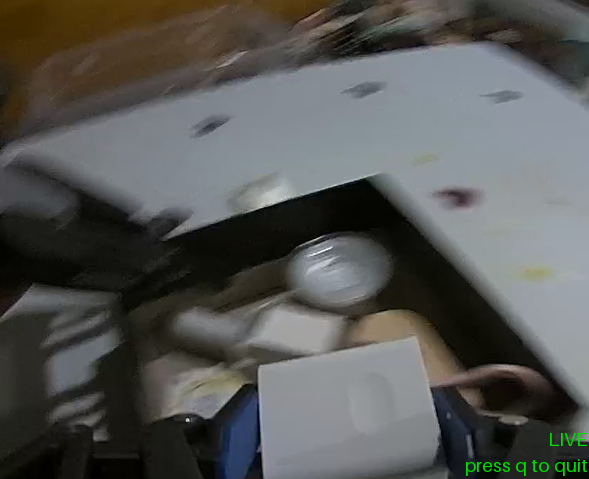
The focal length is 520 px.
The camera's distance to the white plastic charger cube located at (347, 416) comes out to 12.0 centimeters.
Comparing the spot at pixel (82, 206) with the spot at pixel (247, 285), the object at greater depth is the spot at pixel (247, 285).
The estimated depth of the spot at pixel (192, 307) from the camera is 32.0 centimeters.
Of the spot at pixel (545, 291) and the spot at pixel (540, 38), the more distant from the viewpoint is the spot at pixel (540, 38).
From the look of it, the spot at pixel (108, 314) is 34.4 centimeters from the camera.
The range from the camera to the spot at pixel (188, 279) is 31.1 centimeters.
